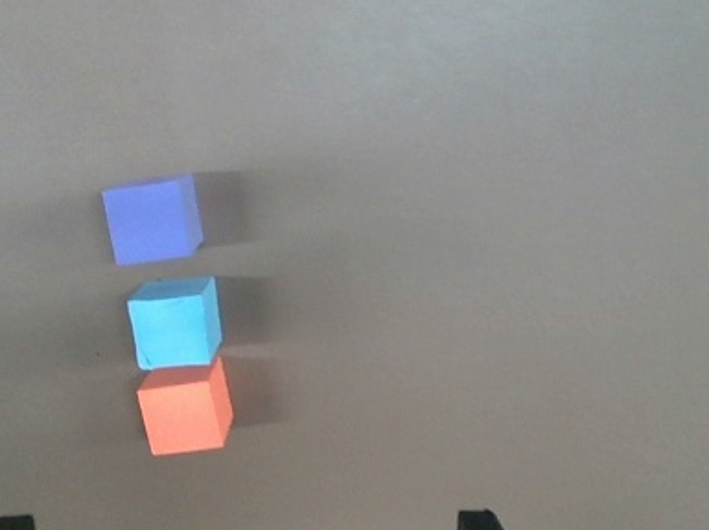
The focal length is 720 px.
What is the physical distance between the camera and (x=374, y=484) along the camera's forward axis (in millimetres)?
674

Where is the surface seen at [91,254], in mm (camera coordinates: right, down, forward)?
(-233, -9, 612)

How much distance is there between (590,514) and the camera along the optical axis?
26.95 inches

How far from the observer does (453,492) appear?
26.65 inches

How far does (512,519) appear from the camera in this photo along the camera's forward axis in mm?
686

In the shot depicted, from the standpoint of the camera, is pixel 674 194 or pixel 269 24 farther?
pixel 674 194

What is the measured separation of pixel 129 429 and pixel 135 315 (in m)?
0.148

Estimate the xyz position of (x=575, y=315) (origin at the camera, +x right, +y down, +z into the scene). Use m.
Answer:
(0.189, 0.044, 0.633)

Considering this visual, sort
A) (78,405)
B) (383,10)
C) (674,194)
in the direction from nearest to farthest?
(383,10)
(674,194)
(78,405)

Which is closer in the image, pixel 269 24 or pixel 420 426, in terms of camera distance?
pixel 269 24

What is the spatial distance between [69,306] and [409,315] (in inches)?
12.00

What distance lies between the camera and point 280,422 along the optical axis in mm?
656

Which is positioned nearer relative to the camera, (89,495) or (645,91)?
(645,91)

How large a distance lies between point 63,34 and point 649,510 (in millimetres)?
671

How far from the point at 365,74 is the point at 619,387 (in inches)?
13.92

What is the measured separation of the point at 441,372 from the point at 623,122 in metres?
0.258

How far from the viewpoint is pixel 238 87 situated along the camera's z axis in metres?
0.577

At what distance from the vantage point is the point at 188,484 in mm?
673

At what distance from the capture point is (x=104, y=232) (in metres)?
0.607

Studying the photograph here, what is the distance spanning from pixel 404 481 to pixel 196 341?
9.65 inches

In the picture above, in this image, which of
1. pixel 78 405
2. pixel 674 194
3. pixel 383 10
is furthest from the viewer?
pixel 78 405

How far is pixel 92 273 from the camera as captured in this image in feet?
2.022

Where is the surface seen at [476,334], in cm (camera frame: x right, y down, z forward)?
(10.5, 6.0, 63.6)
